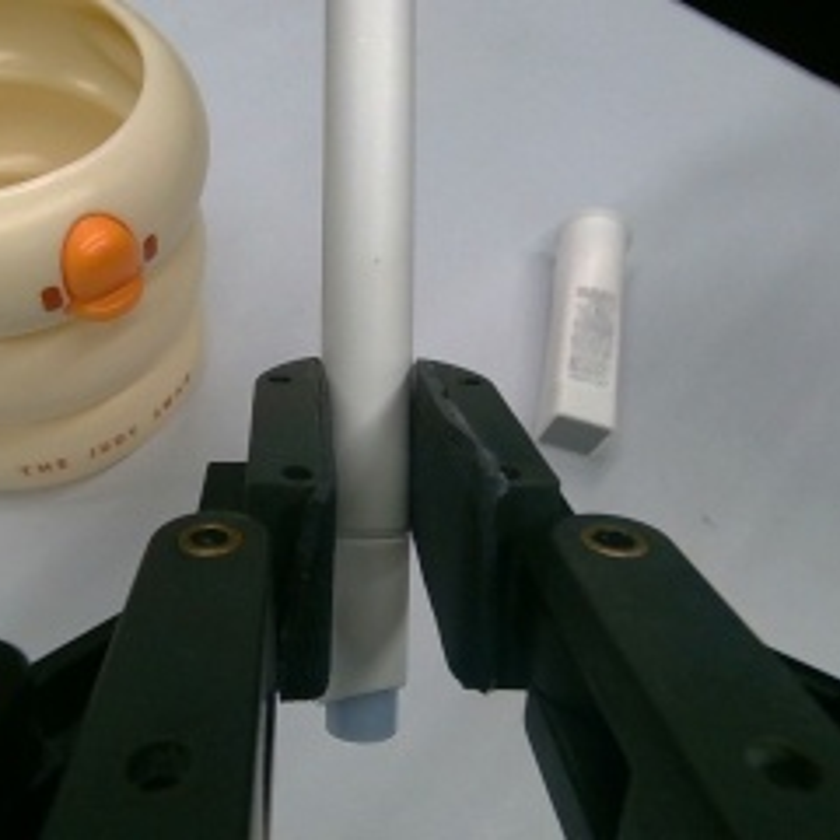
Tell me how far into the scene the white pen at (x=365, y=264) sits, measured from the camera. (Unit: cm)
9.0

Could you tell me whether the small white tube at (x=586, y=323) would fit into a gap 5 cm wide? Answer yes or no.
yes

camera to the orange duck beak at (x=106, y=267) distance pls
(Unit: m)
0.143

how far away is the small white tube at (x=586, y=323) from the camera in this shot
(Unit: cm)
24.3

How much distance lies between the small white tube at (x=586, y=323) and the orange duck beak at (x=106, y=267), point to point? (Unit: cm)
16.1

